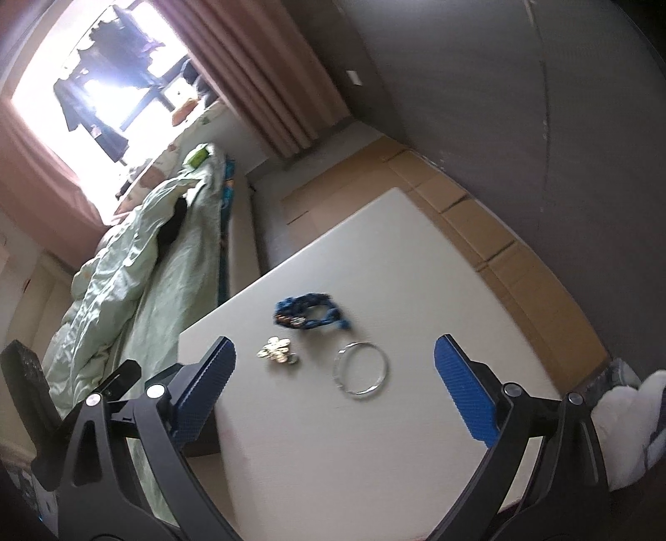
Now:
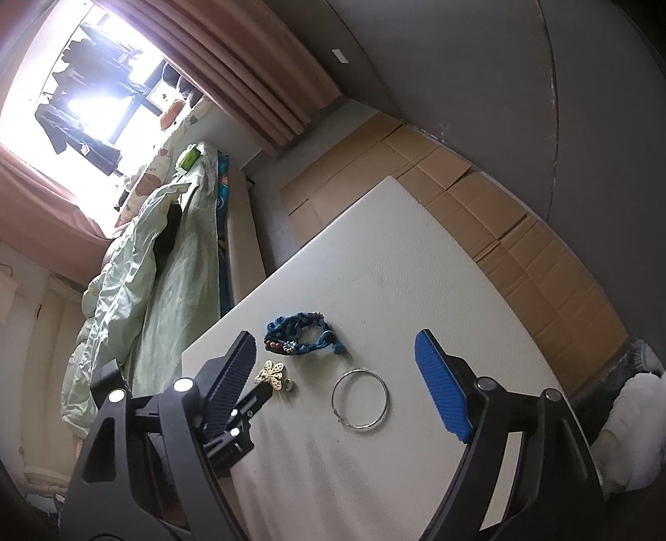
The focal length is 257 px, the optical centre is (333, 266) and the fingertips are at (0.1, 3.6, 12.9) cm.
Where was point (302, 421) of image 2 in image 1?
[303, 389]
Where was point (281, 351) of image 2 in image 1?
[289, 325]
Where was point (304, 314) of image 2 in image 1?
[313, 295]
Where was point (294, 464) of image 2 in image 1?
[291, 432]
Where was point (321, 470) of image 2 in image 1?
[318, 436]
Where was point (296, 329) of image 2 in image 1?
[304, 308]
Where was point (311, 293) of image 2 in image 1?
[320, 278]
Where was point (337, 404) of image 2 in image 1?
[339, 372]
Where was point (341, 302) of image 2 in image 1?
[348, 286]
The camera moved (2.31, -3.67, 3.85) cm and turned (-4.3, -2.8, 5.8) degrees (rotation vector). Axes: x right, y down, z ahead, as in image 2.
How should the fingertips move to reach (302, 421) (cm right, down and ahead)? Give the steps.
Same point in image 1: (303, 389)
Lens distortion: too large to triangulate
Depth ~ 21.1 cm
Right of the camera ~ -3.0 cm
Down from the camera ~ 14.7 cm
From the fingertips = (right, down, depth) - fingertips = (-3.0, 14.7, 21.1) - (0.1, 3.6, 12.9) = (-3.1, 11.1, 8.2) cm
Between the fingers? no
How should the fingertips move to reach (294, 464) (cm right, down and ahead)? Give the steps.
Same point in image 1: (291, 432)
Lens distortion: too large to triangulate
Depth ~ 19.2 cm
Right of the camera ~ -3.9 cm
Down from the camera ~ 19.3 cm
From the fingertips = (right, down, depth) - fingertips = (-3.9, 19.3, 19.2) - (0.1, 3.6, 12.9) = (-4.0, 15.7, 6.3) cm
Between the fingers? no
